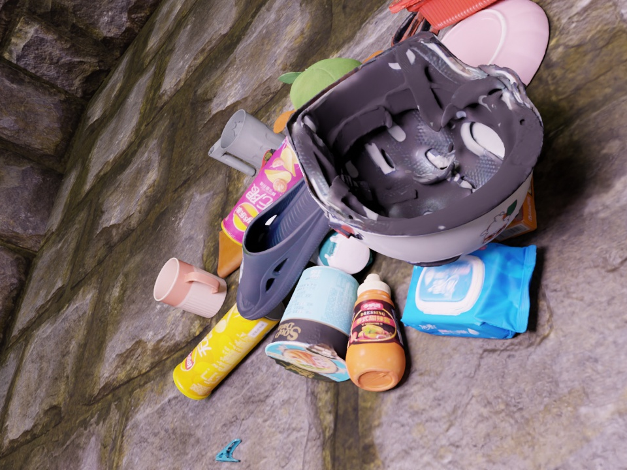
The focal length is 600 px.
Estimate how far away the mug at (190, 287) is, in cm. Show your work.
Edges: (157, 275), (223, 303)
Actual size across the line of sight ≈ 12.8 cm
Size in pixels = sqrt((223 - 157)^2 + (303 - 275)^2) = 72 px
Distance = focal length * actual size / size in pixels = 600 * 12.8 / 72 = 106.7 cm
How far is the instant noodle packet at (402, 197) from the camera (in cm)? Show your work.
Edges: (356, 190), (445, 193)
Actual size across the line of sight ≈ 11.5 cm
Size in pixels = sqrt((445 - 356)^2 + (193 - 190)^2) = 89 px
Distance = focal length * actual size / size in pixels = 600 * 11.5 / 89 = 77.5 cm
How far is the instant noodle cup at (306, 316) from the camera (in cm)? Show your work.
Edges: (319, 265), (319, 380)
Actual size across the line of sight ≈ 14.5 cm
Size in pixels = 380 - 265 = 115 px
Distance = focal length * actual size / size in pixels = 600 * 14.5 / 115 = 75.7 cm
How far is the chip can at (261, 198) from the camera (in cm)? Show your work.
Edges: (295, 155), (228, 236)
Actual size across the line of sight ≈ 17.1 cm
Size in pixels = sqrt((295 - 228)^2 + (236 - 155)^2) = 105 px
Distance = focal length * actual size / size in pixels = 600 * 17.1 / 105 = 97.7 cm
